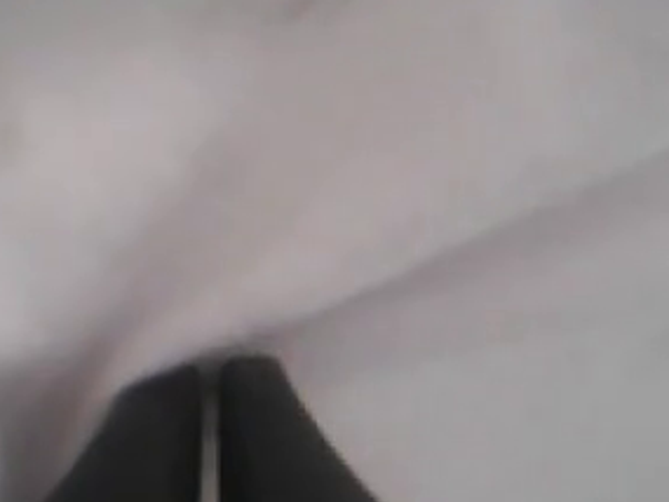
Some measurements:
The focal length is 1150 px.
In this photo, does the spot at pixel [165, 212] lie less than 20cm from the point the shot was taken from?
Yes.
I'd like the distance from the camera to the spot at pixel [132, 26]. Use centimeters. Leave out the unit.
10.8
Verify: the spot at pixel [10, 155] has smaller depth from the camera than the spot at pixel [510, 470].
Yes.
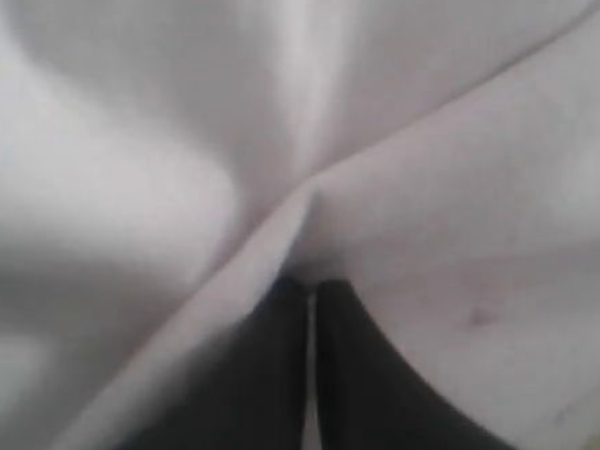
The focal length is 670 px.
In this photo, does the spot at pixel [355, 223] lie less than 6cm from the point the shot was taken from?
No.
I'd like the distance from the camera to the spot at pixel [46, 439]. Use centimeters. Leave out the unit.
12.1
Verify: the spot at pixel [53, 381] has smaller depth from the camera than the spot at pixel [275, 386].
No.
